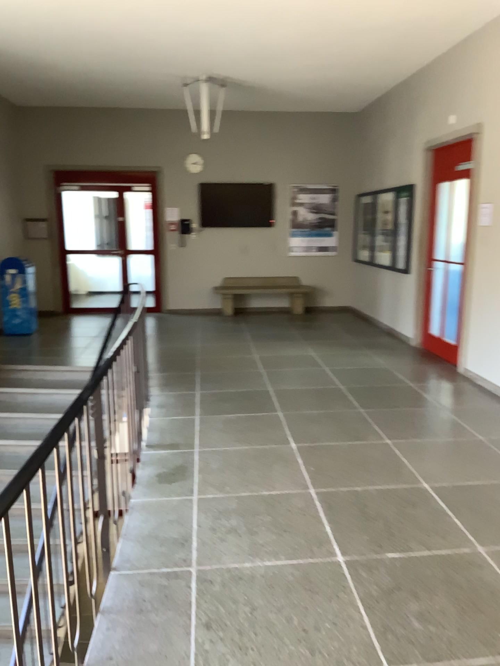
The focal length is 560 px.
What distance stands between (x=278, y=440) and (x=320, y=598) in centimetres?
171

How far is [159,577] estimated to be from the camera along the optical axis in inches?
97.7

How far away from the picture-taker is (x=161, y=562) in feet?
8.50

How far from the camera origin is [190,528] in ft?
9.44

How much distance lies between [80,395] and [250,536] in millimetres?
1179

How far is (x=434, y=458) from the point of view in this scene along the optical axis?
3689 mm

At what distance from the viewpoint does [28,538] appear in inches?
66.1

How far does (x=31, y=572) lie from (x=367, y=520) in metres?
1.81

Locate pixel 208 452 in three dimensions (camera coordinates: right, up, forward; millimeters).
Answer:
(-276, -864, 3791)

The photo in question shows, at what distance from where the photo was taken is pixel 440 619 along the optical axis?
221 cm

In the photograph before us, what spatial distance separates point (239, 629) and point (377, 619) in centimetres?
55

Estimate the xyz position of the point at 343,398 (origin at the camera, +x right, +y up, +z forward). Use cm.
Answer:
(83, -63, 488)

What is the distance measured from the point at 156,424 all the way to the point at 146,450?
1.51 ft

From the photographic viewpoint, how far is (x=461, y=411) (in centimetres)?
459

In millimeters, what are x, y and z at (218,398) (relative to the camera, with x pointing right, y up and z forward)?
(-265, -635, 4887)

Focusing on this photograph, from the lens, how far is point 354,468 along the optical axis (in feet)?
11.6

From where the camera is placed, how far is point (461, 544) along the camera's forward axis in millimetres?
2730
